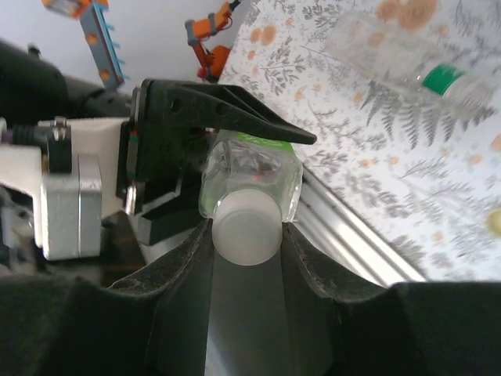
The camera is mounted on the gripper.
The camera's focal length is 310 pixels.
Operator: Can you estimate how wide the green cap located at (444, 80) actually is? Tell me briefly.
Robot: About 31mm.
Operator: Which of these is closer to the viewer: the green cap located at (444, 80) or the white cap located at (246, 229)? Answer in a sentence.
Robot: The white cap is the nearer one.
